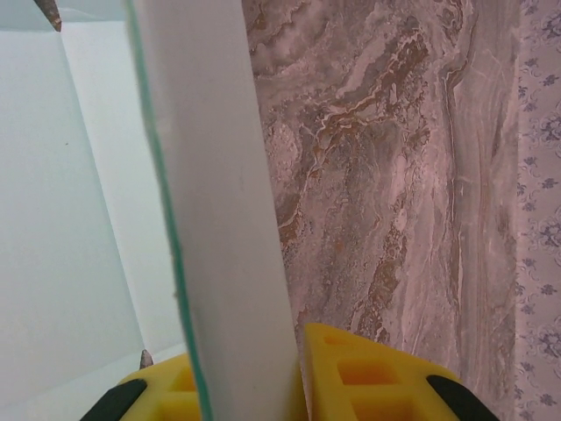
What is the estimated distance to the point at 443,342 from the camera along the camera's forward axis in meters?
0.285

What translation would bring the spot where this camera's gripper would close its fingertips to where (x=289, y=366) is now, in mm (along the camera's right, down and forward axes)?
(0, -8, -33)

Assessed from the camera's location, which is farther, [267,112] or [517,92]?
[517,92]

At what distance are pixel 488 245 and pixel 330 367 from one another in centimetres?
32.3

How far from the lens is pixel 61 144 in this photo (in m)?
0.138

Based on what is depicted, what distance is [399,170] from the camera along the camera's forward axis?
0.839ft

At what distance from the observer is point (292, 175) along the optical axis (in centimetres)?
20.2

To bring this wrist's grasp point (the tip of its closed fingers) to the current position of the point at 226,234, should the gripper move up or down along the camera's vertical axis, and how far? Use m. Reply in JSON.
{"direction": "up", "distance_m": 0.032}

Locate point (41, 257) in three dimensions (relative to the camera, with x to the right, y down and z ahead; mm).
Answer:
(-95, 18, 134)

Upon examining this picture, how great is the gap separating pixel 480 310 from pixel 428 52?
0.778ft

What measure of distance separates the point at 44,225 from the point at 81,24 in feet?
0.279

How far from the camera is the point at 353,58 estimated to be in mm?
232

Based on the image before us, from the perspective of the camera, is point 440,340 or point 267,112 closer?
point 267,112

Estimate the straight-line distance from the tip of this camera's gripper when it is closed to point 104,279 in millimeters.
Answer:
94

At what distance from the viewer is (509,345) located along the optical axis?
348 mm

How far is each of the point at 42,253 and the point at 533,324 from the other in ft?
1.496

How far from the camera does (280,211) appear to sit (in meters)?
0.198

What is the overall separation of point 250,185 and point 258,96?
5.75 inches

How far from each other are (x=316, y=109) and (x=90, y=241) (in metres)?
0.145

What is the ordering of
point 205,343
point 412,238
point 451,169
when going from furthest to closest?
point 451,169 → point 412,238 → point 205,343

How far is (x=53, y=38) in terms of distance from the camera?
0.137 m

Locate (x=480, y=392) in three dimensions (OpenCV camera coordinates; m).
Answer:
(0.186, 0.170, 0.317)

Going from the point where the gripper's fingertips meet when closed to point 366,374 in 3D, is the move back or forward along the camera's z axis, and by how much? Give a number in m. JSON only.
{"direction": "back", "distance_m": 0.022}

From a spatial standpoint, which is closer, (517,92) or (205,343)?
(205,343)

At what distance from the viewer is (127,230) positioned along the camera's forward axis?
15.2cm

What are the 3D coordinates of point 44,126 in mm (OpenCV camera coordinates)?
(-95, -34, 135)

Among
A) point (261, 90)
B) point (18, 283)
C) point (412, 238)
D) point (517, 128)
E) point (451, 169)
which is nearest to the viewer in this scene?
point (18, 283)
